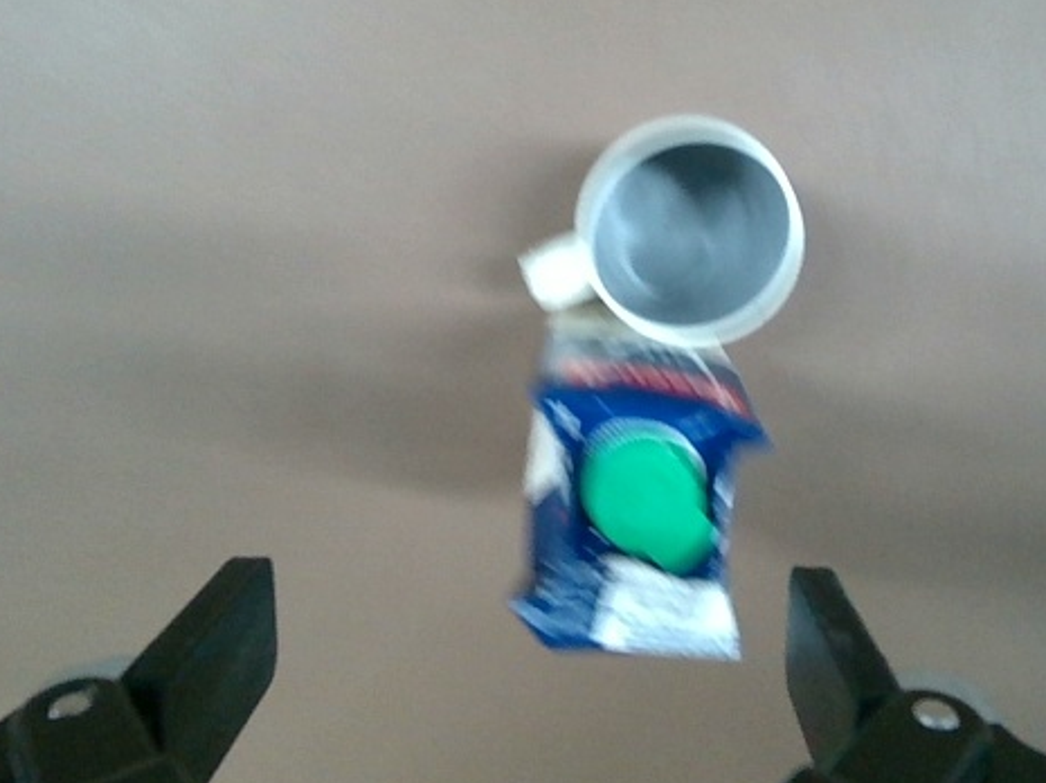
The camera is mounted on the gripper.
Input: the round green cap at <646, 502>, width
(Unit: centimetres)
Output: Approx. 3.8 centimetres
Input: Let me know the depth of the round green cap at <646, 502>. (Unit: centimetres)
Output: Approx. 26.5 centimetres
